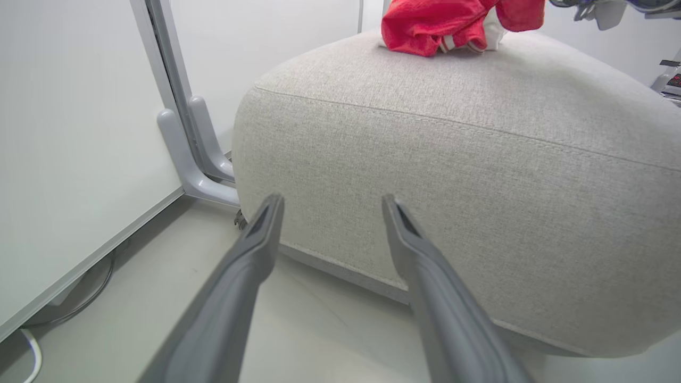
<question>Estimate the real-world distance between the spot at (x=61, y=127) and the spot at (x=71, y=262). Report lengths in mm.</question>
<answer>They're about 203 mm apart.</answer>
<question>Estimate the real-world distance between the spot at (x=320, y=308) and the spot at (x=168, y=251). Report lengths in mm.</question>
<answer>They're about 324 mm apart.</answer>
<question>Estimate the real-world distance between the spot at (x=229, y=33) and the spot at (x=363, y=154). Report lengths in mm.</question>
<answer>They're about 508 mm apart.</answer>
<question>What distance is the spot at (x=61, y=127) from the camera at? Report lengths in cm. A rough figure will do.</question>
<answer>Roughly 33 cm.</answer>
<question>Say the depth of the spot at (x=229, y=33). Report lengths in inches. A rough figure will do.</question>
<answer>The camera is 22 in from the spot at (x=229, y=33).</answer>
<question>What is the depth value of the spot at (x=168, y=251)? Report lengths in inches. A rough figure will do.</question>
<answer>About 20 in.</answer>
